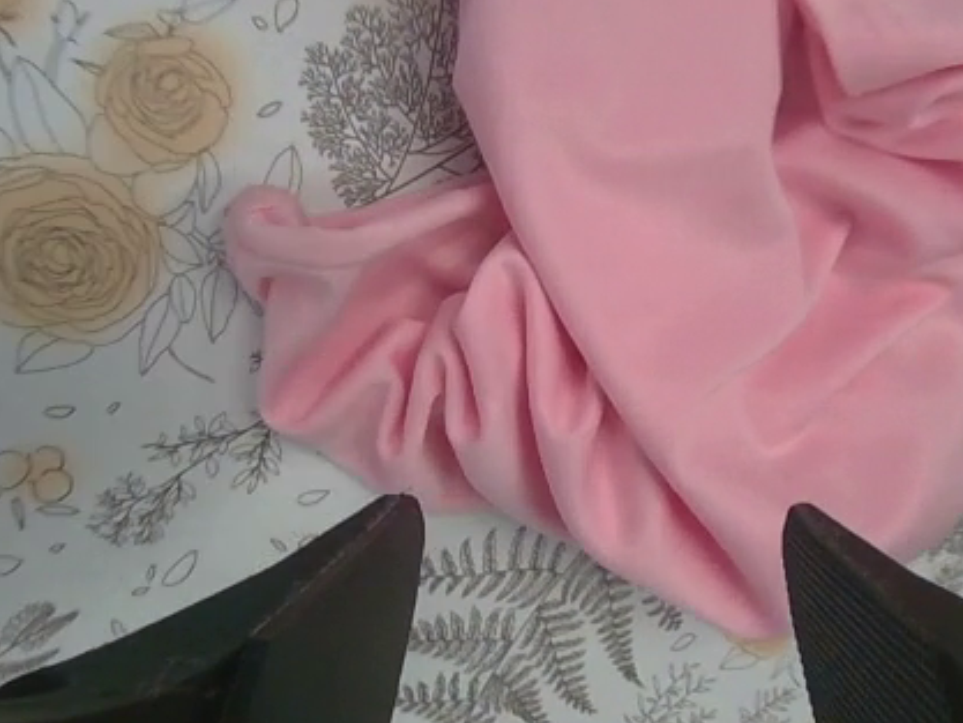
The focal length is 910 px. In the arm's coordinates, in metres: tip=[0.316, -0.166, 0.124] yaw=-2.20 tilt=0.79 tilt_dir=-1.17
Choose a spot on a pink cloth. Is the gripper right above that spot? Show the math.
Pink cloth: pixel (802, 102)
Spot straight below the gripper: (448, 422)
Error right in the picture ≈ 0.104 m
Error up in the picture ≈ 0.078 m
Picture right, in the arm's axes = (cos(yaw), sin(yaw)) = (cos(-2.20), sin(-2.20)) = (-0.589, -0.808)
Picture up, in the arm's axes = (-sin(yaw), cos(yaw)) = (0.808, -0.589)
Move = error right × picture right + error up × picture up = 0.104 × (-0.589, -0.808) + 0.078 × (0.808, -0.589) = (0.002, -0.130) m
Target = tip + move = (0.316, -0.166) + (0.002, -0.130) = (0.318, -0.296) m
Distance to move = √(0.002² + (-0.130)²) = 0.130 m
Lined up (within 0.02 m)? 0.130 ≥ 0.02, so no
